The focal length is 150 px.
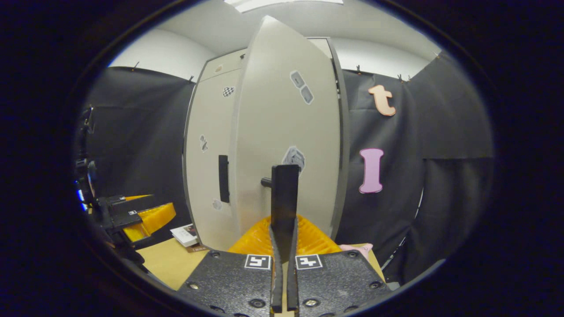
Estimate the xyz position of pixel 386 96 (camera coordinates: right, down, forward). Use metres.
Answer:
(0.439, -0.348, 0.387)

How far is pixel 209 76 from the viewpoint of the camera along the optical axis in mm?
234

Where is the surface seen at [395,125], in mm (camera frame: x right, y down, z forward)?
(458, -206, 403)

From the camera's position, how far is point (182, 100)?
1.857 ft

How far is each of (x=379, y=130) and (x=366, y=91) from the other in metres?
0.19

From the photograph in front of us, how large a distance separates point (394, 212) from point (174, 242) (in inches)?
35.46

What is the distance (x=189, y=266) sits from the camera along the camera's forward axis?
26.9 centimetres

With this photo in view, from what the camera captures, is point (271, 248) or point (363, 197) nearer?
point (271, 248)

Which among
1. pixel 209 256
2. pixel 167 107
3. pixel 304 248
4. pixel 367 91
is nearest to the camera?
pixel 209 256

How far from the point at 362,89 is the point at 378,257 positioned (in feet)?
3.07

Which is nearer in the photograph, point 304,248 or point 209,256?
point 209,256

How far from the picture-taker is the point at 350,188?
1.680 ft

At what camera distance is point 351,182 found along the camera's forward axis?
1.665 ft

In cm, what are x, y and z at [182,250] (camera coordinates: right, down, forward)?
(-32.4, 29.9, 33.3)

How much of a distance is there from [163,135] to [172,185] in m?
0.31

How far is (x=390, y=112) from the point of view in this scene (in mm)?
400

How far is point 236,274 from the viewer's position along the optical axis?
0.168 feet

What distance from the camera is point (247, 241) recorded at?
3.68 inches

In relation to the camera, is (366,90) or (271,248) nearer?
(271,248)

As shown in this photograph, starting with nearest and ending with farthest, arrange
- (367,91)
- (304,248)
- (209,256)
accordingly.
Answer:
(209,256), (304,248), (367,91)

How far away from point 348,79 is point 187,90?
2.640ft

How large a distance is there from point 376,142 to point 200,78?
0.61 m

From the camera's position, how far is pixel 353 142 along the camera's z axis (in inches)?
18.87
